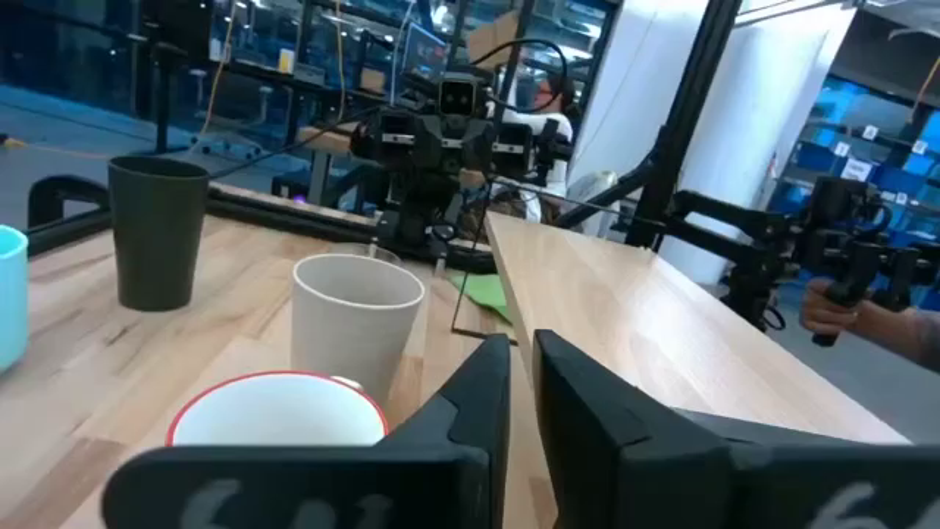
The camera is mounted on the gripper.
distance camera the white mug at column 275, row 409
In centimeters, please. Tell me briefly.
20.3 cm or so.
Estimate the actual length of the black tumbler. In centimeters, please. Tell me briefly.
13.9 cm.
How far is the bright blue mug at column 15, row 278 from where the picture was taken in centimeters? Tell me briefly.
30.7 cm or so.
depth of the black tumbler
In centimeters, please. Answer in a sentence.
It's 39.8 cm away.
